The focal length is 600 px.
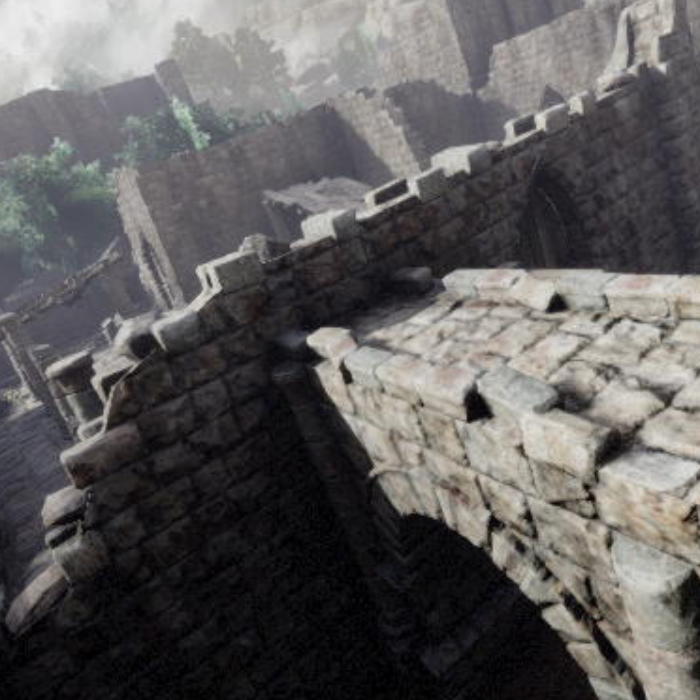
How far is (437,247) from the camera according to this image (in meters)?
8.35

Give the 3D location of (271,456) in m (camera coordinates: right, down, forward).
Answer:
(-0.90, 1.23, 7.35)

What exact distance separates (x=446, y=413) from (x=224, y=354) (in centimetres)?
320

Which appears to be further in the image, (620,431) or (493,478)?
(493,478)

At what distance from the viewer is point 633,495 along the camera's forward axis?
10.7ft

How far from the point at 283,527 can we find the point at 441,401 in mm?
3781

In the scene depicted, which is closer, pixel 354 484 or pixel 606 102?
pixel 354 484

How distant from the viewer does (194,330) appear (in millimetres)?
6681

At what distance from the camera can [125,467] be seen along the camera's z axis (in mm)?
6477

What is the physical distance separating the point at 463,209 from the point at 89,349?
81.3 ft

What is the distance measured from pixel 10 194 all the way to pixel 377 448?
34144 millimetres

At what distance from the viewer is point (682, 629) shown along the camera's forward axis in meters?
3.23

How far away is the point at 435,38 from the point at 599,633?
36.2 m

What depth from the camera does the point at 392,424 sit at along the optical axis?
5547 mm

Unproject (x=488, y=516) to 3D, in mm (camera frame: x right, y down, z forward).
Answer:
(1100, 1291, 4756)

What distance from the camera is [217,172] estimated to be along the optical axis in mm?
26593

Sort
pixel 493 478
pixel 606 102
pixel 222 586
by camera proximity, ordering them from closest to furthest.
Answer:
pixel 493 478, pixel 222 586, pixel 606 102

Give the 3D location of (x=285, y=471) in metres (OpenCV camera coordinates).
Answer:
(-0.75, 1.43, 7.46)

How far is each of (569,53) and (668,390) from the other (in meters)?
29.4

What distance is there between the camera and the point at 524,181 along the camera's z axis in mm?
9138

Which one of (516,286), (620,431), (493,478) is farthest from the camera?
(516,286)

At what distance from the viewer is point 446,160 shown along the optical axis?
8633 millimetres

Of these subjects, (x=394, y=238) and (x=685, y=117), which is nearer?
(x=394, y=238)
